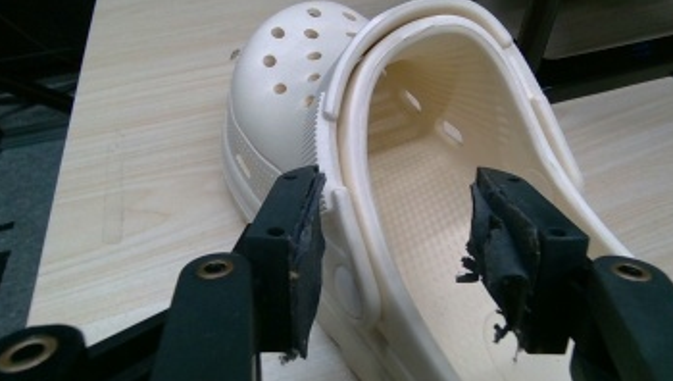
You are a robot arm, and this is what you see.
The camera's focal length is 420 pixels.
At what distance from the camera does the surface at column 454, row 380 appear in millimetres? Answer: 102
What is the Euclidean distance between the surface at column 581, row 208 and the surface at column 47, row 72 in millimetres? Answer: 1614
Quick one: depth of the surface at column 397, row 168 in millimetres? Answer: 214
I want the one farther from the camera, the surface at column 581, row 208 or the surface at column 322, row 151. Answer: surface at column 581, row 208
Depth to the surface at column 68, row 220, please. Give it in millimetres. Answer: 226
Measure the surface at column 322, row 151 to the surface at column 160, row 304, straight line. Give it in millimetres. Answer: 126
